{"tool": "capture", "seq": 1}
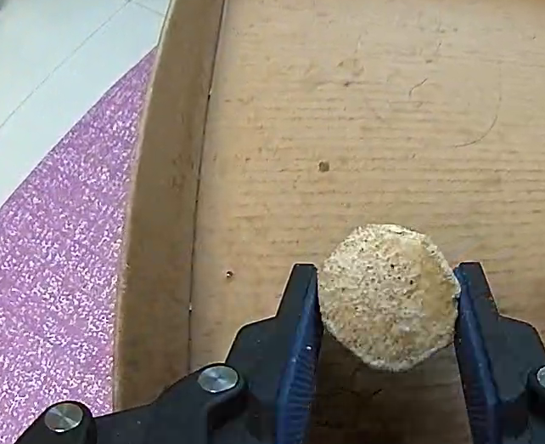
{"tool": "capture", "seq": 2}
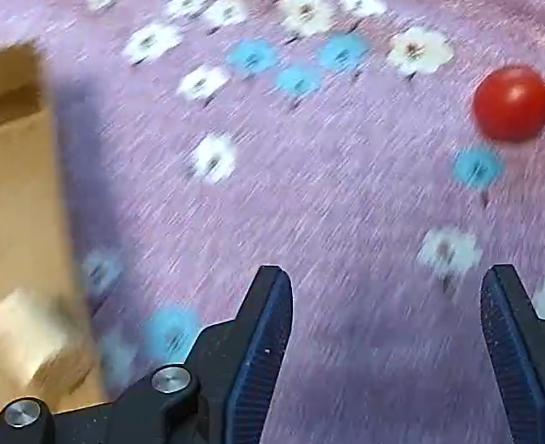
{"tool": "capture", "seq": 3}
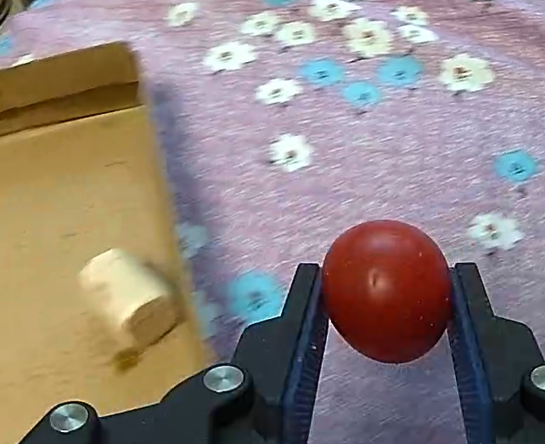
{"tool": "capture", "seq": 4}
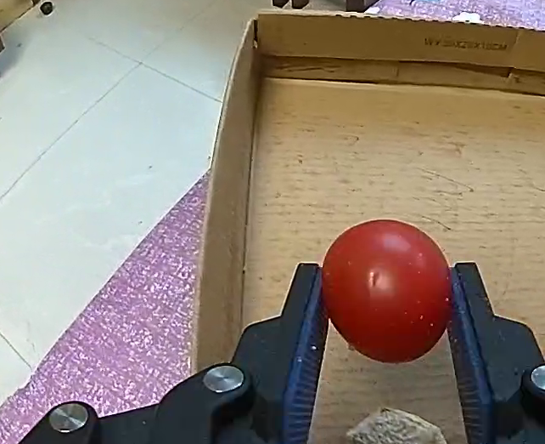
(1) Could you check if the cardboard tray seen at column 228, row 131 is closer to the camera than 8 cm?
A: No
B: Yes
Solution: A: No
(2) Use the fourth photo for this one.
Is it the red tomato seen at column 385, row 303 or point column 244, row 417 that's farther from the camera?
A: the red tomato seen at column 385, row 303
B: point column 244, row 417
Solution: A: the red tomato seen at column 385, row 303
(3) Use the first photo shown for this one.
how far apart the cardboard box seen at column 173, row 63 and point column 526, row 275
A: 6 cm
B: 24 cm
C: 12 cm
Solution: C: 12 cm
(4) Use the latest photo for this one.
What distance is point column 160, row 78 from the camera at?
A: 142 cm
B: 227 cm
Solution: A: 142 cm
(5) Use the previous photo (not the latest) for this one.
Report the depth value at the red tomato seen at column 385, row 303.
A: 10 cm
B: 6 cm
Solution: A: 10 cm
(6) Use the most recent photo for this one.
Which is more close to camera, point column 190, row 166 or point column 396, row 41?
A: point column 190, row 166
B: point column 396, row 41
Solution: B: point column 396, row 41
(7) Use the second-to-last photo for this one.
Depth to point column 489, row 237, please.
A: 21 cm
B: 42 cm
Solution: A: 21 cm
